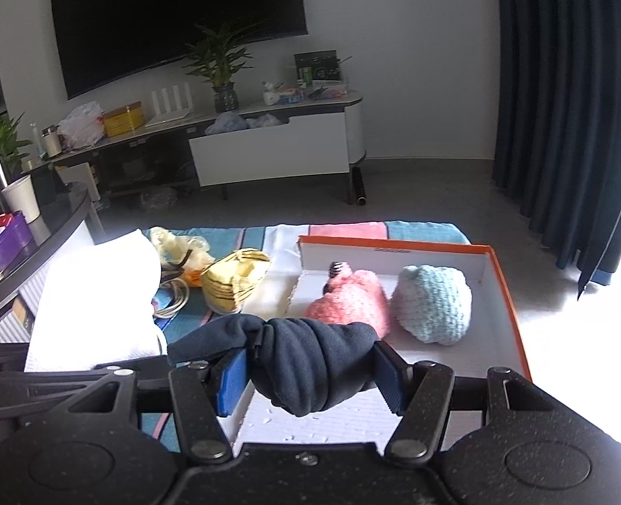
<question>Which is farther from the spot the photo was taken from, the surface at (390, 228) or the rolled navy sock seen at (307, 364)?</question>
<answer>the surface at (390, 228)</answer>
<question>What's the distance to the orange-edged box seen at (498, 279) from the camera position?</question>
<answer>0.32 metres</answer>
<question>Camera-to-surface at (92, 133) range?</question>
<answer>1.38 metres</answer>
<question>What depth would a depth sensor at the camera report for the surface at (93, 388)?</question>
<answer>0.07 metres</answer>
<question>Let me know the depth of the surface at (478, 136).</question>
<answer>1.53 metres</answer>
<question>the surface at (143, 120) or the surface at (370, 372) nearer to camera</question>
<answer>the surface at (370, 372)</answer>
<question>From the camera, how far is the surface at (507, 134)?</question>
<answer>1.26 metres</answer>
